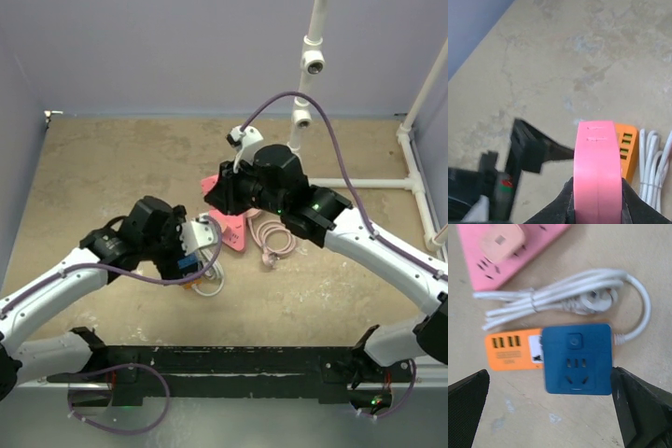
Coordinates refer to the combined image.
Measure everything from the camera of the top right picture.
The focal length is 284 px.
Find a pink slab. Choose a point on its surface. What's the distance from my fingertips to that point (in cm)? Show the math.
Where the fingertips would meet: at (599, 181), depth ≈ 14.8 cm
Pink slab: at (596, 147), depth ≈ 10.6 cm
Forward = object depth − fingertip depth = 10.6 − 14.8 = -4.2 cm
Right of the fingertips ≈ 0.0 cm
Down from the fingertips ≈ -2.0 cm
Total distance = √(forward² + right² + down²) = √((-4.2)² + 0.0² + (-2.0)²) = 4.7 cm
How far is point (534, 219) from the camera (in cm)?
8.4
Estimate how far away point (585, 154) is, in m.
0.103
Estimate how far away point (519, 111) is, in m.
0.518
